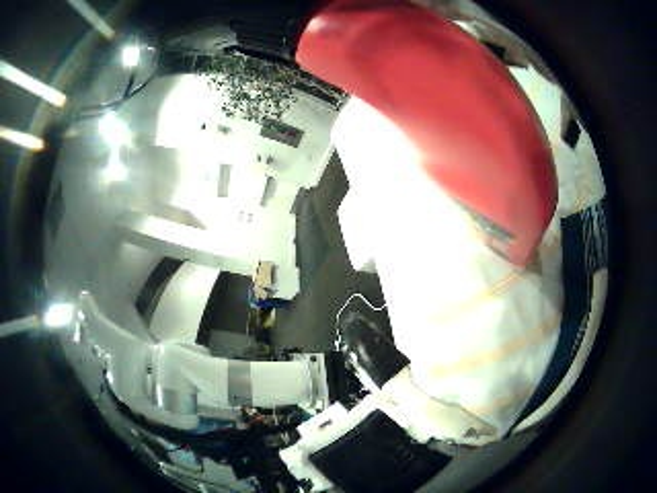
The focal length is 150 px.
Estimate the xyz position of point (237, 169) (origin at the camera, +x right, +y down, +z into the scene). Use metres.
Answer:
(-1.949, -1.616, 2.948)

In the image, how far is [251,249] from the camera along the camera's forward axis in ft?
9.843

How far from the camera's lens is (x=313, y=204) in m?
3.043

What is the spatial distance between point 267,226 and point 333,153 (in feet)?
7.269

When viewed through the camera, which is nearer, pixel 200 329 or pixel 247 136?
pixel 247 136

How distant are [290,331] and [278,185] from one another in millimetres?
3216

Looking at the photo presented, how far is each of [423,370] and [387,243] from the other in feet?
0.681

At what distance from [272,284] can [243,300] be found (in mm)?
2942

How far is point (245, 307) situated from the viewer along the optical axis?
14.728 ft

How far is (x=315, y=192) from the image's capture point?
123.03 inches

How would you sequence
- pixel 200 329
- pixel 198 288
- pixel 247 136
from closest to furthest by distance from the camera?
pixel 247 136, pixel 200 329, pixel 198 288

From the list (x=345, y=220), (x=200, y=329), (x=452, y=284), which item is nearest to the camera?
(x=452, y=284)

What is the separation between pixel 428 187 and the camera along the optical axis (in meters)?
0.206

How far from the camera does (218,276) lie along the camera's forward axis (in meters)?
4.078

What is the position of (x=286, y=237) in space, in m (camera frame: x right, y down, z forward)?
(-0.919, -0.129, 3.584)

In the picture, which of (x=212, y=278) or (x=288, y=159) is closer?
(x=288, y=159)

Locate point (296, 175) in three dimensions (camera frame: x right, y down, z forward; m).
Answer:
(-0.602, -1.394, 3.054)

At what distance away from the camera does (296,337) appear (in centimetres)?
228.8

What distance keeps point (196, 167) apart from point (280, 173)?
2017 millimetres

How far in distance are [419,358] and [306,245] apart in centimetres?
268.1

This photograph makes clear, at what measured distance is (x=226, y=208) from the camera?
11.741 feet

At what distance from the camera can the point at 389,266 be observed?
0.251 m
